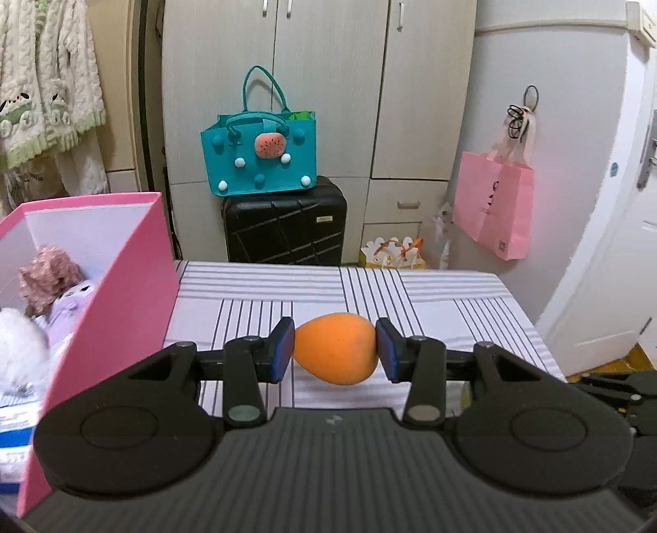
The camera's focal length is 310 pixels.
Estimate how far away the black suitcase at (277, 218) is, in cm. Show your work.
Physical span ≈ 34.8 cm
Opposite edges: (222, 217), (345, 221)
Apparent span = √((345 − 222)² + (221 − 217)²) = 123 px
Depth = focal length × physical span ÷ apparent span = 310 × 34.8 ÷ 123 = 87.7 cm
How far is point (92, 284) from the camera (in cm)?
23.0
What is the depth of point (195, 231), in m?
1.016
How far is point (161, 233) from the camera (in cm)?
24.6
